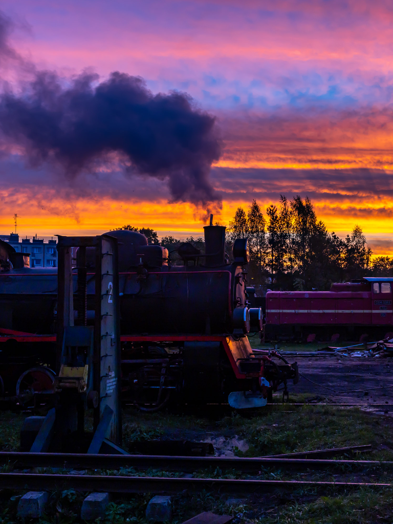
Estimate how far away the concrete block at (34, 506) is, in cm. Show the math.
Endpoints: (18, 503), (46, 503)
Physical span ≈ 25.8 cm
Span in pixels = 46 − 18 = 28 px
Focal length ≈ 580 px
Depth = focal length × physical span ÷ span in pixels = 580 × 25.8 ÷ 28 = 534.4 cm
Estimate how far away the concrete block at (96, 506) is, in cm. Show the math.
Endpoints: (82, 502), (108, 502)
Physical span ≈ 23.3 cm
Span in pixels = 108 − 82 = 26 px
Depth = focal length × physical span ÷ span in pixels = 580 × 23.3 ÷ 26 = 519.8 cm
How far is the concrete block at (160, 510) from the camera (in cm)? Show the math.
Endpoints: (158, 495), (158, 522)
Physical span ≈ 23.2 cm
Span in pixels = 522 − 495 = 27 px
Depth = focal length × physical span ÷ span in pixels = 580 × 23.2 ÷ 27 = 498.4 cm
